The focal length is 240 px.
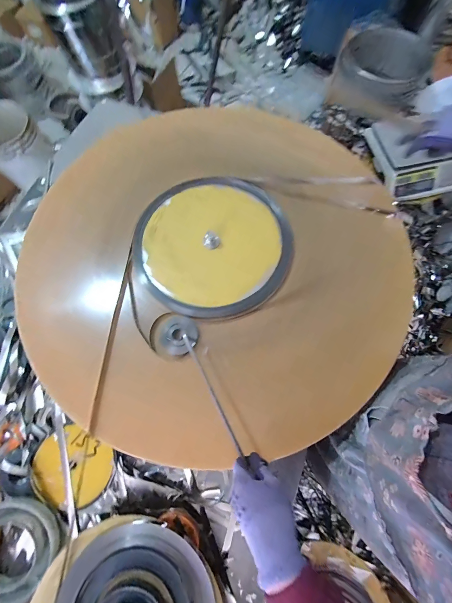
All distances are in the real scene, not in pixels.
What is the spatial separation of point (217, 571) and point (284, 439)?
0.230m

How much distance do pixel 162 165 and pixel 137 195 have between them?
4.11 inches

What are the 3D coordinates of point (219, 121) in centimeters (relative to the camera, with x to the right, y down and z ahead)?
(-1.8, -47.4, 64.4)

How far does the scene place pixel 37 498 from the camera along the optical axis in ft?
1.417

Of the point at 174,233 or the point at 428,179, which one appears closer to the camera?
the point at 174,233

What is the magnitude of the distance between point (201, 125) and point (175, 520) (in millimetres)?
859

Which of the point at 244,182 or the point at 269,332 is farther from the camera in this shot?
the point at 244,182

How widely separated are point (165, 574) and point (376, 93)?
1.601 metres

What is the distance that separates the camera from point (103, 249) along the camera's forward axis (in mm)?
683

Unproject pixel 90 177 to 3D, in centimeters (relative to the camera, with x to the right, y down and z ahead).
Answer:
(-33.8, -30.9, 61.1)

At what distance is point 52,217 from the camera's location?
0.606 metres

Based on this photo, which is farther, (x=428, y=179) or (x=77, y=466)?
(x=428, y=179)

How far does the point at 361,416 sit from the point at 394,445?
0.253 meters

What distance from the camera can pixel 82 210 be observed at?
24.94 inches

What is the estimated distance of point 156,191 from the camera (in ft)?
2.178

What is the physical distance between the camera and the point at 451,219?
3.891 feet

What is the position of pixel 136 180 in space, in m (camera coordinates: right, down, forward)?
(-0.233, -0.317, 0.640)

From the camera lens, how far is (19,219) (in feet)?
2.078

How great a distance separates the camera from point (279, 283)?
48.5 centimetres

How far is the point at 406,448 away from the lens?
0.204m

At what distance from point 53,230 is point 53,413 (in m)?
0.429

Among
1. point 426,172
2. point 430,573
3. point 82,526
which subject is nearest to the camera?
point 430,573

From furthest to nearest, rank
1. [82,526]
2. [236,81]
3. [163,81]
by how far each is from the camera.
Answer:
[236,81] → [163,81] → [82,526]
